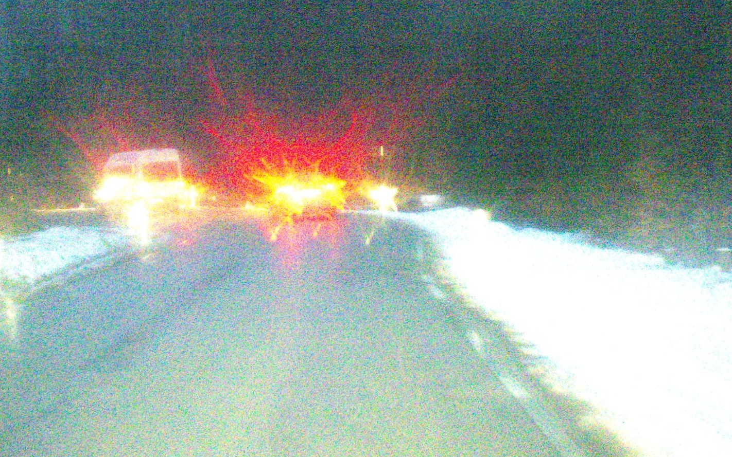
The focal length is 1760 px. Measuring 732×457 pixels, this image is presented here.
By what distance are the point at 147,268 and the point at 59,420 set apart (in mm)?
29101

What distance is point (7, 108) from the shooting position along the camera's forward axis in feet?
168

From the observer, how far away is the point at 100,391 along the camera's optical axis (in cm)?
1244

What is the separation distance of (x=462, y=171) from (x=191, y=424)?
5214 cm

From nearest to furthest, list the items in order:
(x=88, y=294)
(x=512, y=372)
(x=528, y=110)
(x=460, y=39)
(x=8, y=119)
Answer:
(x=512, y=372) < (x=88, y=294) < (x=8, y=119) < (x=528, y=110) < (x=460, y=39)

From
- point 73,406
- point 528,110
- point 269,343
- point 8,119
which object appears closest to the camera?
point 73,406

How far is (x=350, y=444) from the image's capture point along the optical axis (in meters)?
9.78

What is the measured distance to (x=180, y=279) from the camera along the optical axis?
130 ft

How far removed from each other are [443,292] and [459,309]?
2.56 m

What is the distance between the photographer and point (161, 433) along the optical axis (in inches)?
413

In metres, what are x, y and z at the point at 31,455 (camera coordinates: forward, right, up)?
(9.50, -1.81, -1.22)

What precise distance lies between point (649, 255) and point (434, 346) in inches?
653

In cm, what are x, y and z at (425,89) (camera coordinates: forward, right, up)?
(6767, 229, 531)

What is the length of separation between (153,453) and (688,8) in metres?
32.2

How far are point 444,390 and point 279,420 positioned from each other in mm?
1697

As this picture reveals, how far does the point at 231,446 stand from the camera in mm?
9805

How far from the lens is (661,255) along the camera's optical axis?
102 ft

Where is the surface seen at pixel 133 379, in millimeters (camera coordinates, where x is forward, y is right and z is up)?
(13240, -1753, -1133)

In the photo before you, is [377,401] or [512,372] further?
[512,372]

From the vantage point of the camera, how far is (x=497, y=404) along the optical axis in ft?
38.4

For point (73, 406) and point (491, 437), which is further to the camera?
point (73, 406)

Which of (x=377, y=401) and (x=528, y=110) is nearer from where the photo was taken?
(x=377, y=401)

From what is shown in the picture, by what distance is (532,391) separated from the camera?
12382 millimetres
